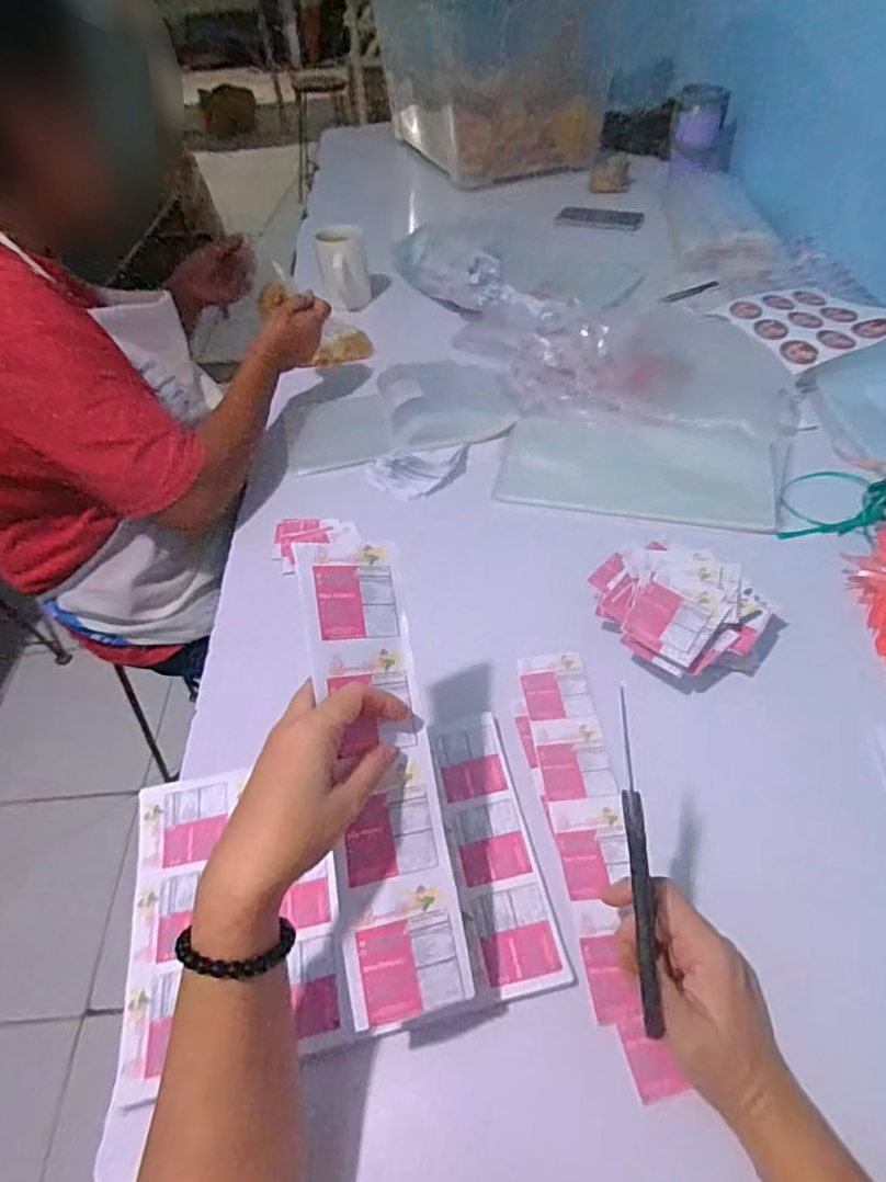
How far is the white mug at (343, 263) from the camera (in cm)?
109.4
